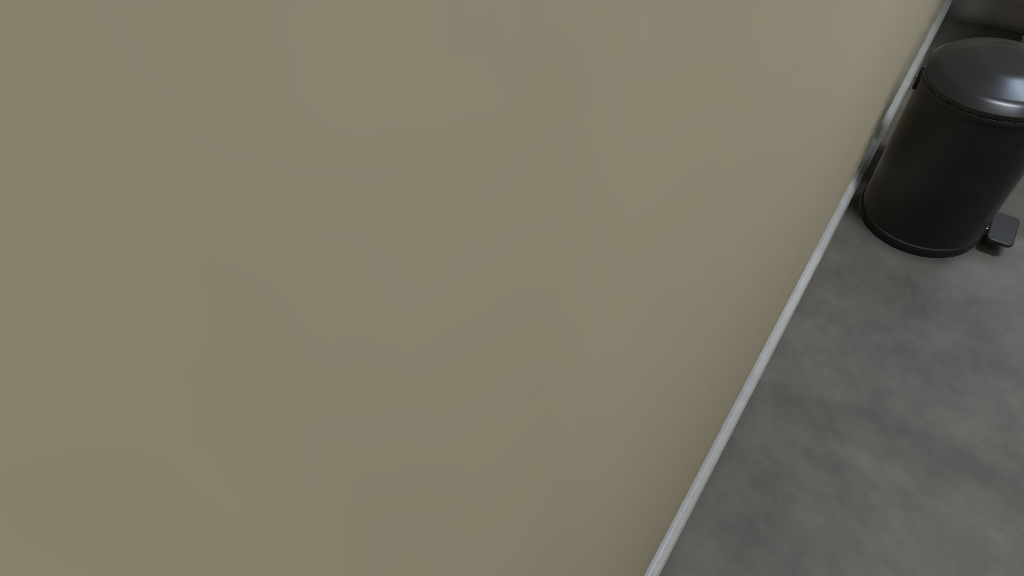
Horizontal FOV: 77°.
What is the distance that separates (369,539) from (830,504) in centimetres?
113.5

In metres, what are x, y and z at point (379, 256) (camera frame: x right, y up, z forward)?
(-0.018, 0.004, 0.087)

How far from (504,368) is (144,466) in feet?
0.271

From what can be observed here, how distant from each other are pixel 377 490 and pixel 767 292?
651mm

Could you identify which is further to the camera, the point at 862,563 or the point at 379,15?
the point at 862,563

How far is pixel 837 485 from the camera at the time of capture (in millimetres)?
1082

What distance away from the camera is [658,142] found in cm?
16.7

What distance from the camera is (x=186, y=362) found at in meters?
0.066

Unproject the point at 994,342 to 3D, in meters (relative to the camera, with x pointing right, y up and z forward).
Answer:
(0.920, -0.104, 1.236)

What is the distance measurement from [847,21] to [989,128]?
1.011 metres

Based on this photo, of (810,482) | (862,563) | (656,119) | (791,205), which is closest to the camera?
(656,119)

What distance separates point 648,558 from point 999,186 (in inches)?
39.17

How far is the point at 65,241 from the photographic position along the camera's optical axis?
51 mm

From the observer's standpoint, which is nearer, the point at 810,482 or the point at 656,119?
the point at 656,119

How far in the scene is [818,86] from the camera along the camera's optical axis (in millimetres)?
374

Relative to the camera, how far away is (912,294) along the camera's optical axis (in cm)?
132.0

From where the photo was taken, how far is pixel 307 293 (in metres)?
0.078

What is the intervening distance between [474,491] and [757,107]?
0.187 metres

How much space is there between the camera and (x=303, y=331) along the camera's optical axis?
80 mm

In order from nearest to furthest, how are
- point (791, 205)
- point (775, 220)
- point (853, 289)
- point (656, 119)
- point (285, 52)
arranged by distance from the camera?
point (285, 52)
point (656, 119)
point (775, 220)
point (791, 205)
point (853, 289)

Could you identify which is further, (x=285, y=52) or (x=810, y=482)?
(x=810, y=482)

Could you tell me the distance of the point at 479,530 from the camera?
0.174m

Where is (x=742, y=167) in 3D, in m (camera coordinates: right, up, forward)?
(0.099, 0.052, 0.279)
